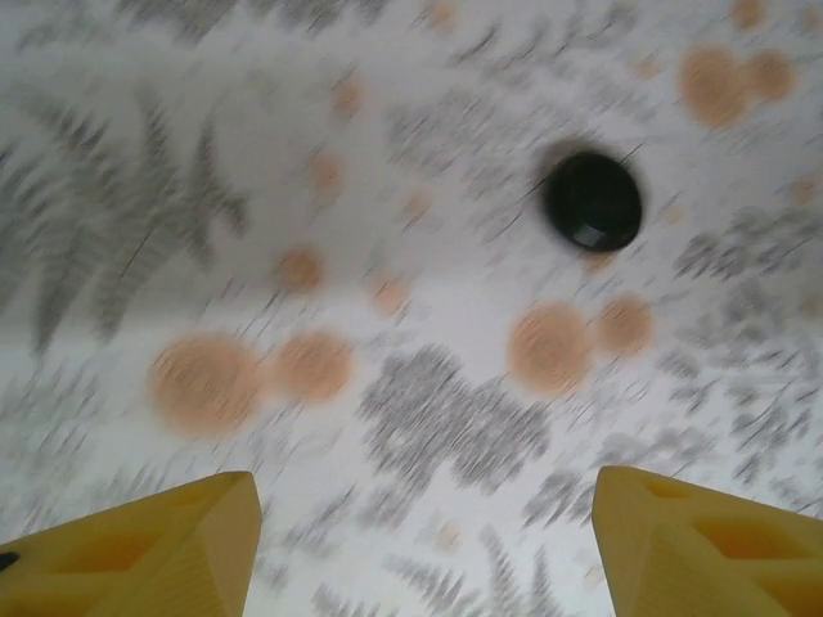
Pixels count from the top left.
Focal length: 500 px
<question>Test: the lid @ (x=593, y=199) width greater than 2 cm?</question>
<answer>yes</answer>
